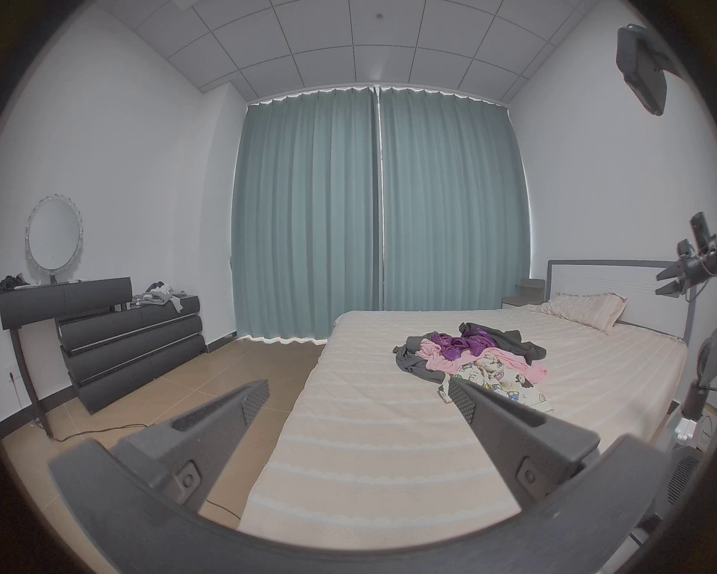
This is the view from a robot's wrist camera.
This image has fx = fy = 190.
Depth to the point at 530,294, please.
Approximately 164.1 cm.
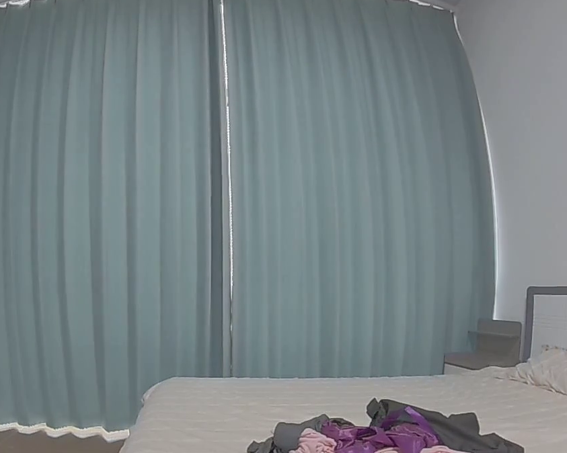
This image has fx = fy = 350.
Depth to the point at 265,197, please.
Approximately 193.2 cm.
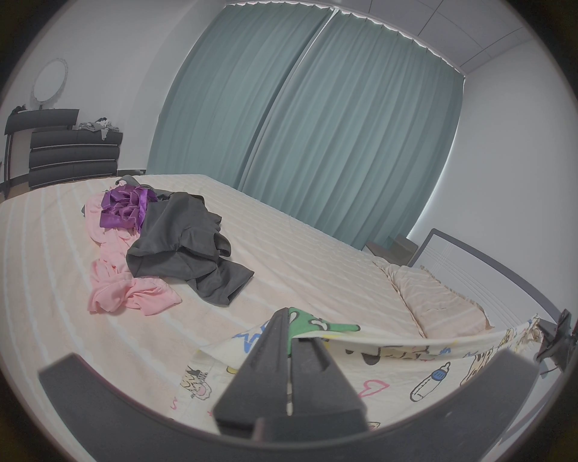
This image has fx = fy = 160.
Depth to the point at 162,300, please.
Approximately 22.1 cm.
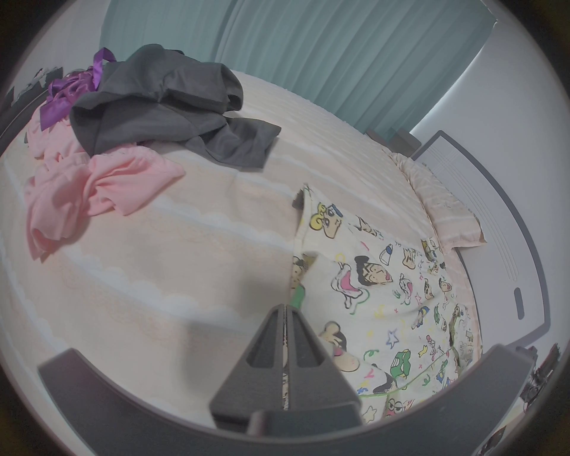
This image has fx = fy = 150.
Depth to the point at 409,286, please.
Approximately 19.1 cm.
